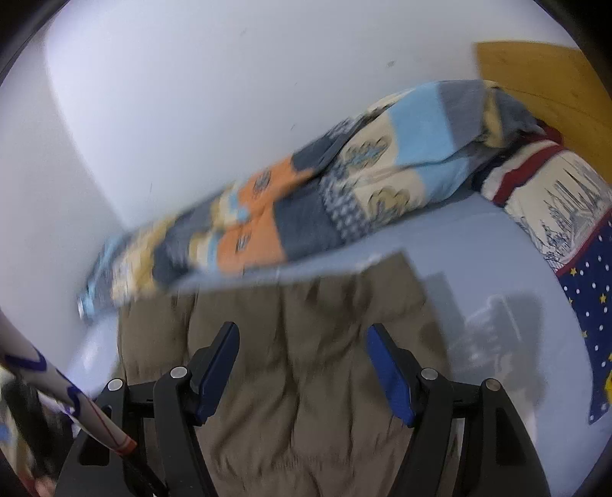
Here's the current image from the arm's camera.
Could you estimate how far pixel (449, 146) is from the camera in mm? 325
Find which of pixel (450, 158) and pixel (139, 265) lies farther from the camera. pixel (139, 265)
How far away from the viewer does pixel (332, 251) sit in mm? 466
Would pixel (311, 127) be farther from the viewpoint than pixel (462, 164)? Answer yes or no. Yes
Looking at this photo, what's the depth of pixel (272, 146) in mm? 808
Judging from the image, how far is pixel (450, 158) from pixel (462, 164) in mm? 37
